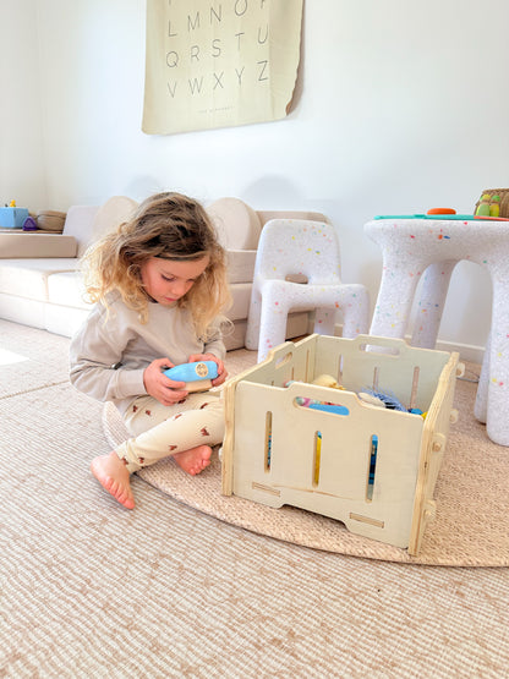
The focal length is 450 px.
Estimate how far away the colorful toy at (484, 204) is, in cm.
121.6
